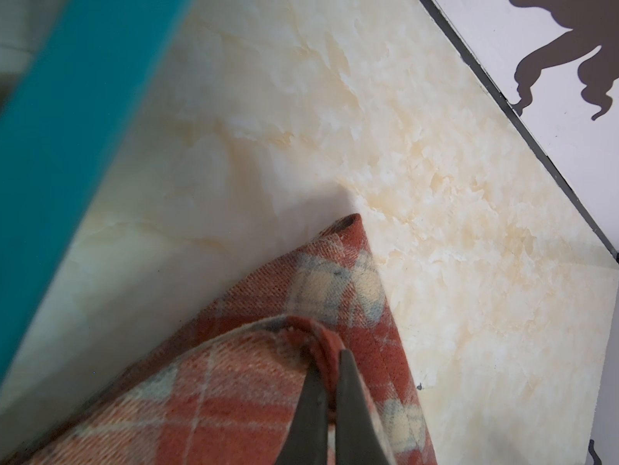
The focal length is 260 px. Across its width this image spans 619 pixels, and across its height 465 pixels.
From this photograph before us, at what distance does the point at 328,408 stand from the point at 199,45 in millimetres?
168

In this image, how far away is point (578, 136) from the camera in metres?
0.32

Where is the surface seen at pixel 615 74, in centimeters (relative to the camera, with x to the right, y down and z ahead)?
(32.1, -15.4, 24.4)

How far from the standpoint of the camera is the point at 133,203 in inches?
5.23

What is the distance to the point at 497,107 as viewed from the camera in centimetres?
26.9

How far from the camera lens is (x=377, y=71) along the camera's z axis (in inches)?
7.53

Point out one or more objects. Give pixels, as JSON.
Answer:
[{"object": "turquoise basket", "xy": [53, 161]}, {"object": "plaid skirt", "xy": [234, 394]}]

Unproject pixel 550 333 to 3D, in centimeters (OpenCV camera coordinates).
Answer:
(35.9, 14.1, 36.6)

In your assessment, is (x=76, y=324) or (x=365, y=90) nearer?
(x=76, y=324)

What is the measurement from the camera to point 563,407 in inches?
16.03

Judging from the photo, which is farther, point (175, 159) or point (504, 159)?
point (504, 159)

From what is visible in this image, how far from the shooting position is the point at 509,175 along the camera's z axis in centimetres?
28.8

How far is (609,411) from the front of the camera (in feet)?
1.67

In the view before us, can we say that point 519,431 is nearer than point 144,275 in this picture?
No

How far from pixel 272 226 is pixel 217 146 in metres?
0.05

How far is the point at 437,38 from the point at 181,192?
0.24 meters

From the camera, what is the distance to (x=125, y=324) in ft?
0.45

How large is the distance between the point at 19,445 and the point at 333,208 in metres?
0.18
